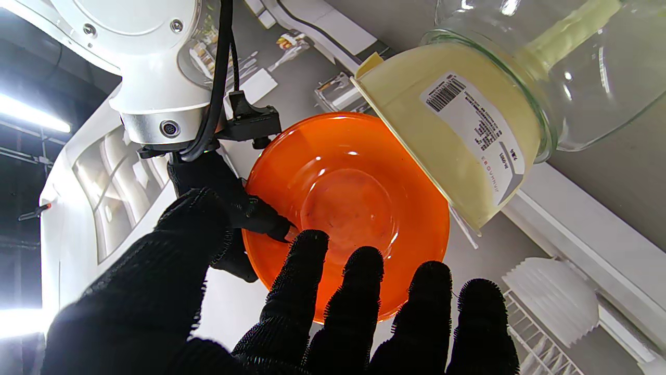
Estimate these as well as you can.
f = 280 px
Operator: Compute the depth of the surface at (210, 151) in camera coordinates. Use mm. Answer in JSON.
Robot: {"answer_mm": 222}
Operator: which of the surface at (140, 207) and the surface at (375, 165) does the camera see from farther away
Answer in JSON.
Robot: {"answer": "surface at (140, 207)"}
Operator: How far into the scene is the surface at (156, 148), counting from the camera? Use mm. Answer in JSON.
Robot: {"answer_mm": 197}
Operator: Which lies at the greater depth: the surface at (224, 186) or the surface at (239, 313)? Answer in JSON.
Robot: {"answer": "surface at (239, 313)"}
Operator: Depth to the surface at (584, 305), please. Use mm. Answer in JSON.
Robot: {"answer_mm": 362}
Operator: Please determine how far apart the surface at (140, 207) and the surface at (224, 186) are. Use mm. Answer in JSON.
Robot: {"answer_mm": 571}
